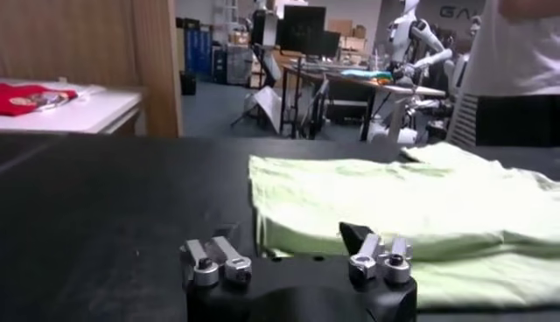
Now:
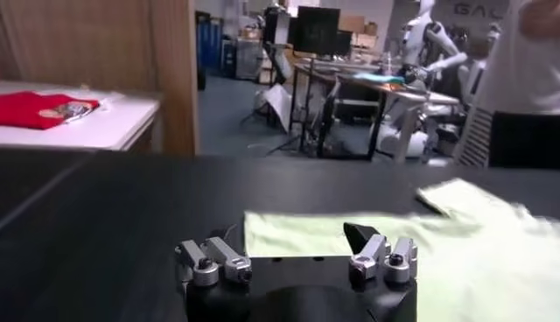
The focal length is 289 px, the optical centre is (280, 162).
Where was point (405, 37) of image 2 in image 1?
[391, 35]
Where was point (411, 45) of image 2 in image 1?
[398, 43]
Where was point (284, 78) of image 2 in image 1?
[274, 79]
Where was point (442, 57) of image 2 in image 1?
[428, 54]
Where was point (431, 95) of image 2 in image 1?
[418, 88]
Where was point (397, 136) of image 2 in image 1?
[386, 131]
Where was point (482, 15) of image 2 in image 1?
[467, 17]
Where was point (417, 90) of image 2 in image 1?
[404, 84]
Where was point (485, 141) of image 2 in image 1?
[471, 129]
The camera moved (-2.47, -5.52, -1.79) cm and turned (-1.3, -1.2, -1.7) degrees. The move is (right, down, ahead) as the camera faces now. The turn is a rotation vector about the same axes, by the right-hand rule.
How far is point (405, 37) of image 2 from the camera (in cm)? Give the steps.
Same point in image 1: (391, 35)
Lens distortion: small
With the camera's turn undone = (391, 35) rotated by (1.3, 1.2, 1.7) degrees = (403, 29)
Parallax in y = 29 − 37 = -8 px, too small to triangulate
Depth by eye ≈ 263.6 cm
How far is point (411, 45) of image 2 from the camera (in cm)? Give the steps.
Same point in image 1: (398, 43)
Lens distortion: small
With the camera's turn undone = (398, 43) rotated by (1.3, 1.2, 1.7) degrees = (410, 38)
Parallax in y = 38 − 45 = -7 px, too small to triangulate
Depth by eye ≈ 262.0 cm
